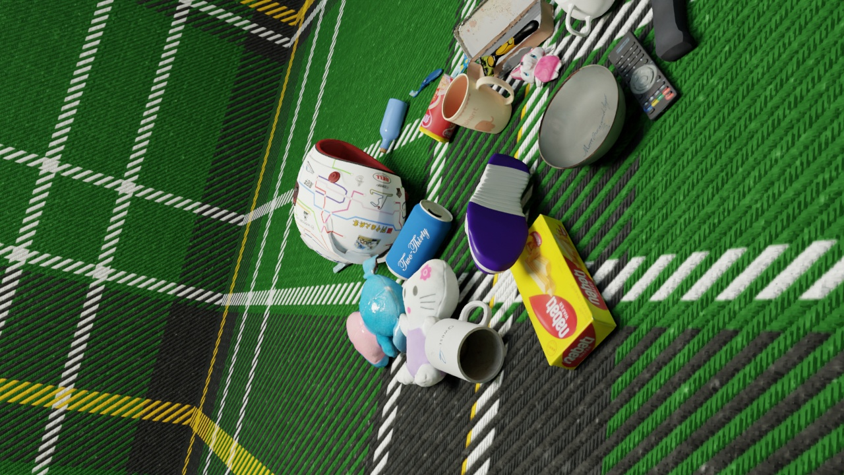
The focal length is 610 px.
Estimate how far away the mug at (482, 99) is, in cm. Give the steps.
Edge pixels: (444, 95), (512, 109)
Physical size ≈ 12.0 cm
Apparent size = sqrt((512 - 444)^2 + (109 - 95)^2) = 69 px
Depth = focal length * physical size / apparent size = 610 * 12.0 / 69 = 106.1 cm
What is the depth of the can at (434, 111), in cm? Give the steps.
Edge pixels: (453, 78), (427, 135)
Physical size ≈ 12.6 cm
Apparent size = sqrt((453 - 427)^2 + (135 - 78)^2) = 63 px
Depth = focal length * physical size / apparent size = 610 * 12.6 / 63 = 122.0 cm
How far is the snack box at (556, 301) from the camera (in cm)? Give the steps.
Edge pixels: (529, 228), (590, 352)
Physical size ≈ 18.5 cm
Apparent size = sqrt((590 - 529)^2 + (352 - 228)^2) = 138 px
Depth = focal length * physical size / apparent size = 610 * 18.5 / 138 = 81.8 cm
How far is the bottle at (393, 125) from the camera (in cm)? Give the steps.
Edge pixels: (399, 99), (382, 153)
Physical size ≈ 13.7 cm
Apparent size = sqrt((399 - 382)^2 + (153 - 99)^2) = 57 px
Depth = focal length * physical size / apparent size = 610 * 13.7 / 57 = 146.6 cm
